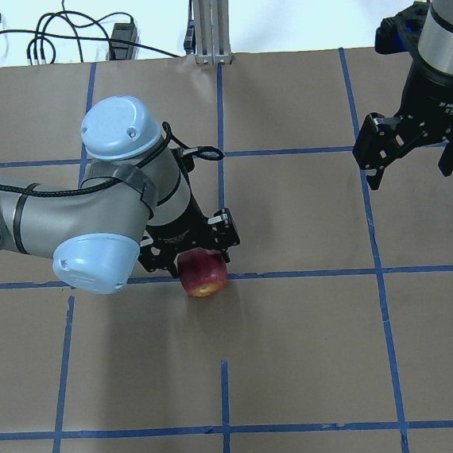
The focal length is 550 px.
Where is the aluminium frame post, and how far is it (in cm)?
(211, 17), 97.2 cm
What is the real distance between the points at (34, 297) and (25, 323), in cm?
4.5
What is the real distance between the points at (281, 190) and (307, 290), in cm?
19.1
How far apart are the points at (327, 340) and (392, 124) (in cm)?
35.6
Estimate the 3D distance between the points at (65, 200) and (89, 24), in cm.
86.1
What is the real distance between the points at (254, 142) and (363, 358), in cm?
42.8
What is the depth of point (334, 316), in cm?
84.6
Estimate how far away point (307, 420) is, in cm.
78.6
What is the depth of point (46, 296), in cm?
88.7
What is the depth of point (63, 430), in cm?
79.8
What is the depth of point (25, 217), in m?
0.545
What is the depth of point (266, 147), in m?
0.983
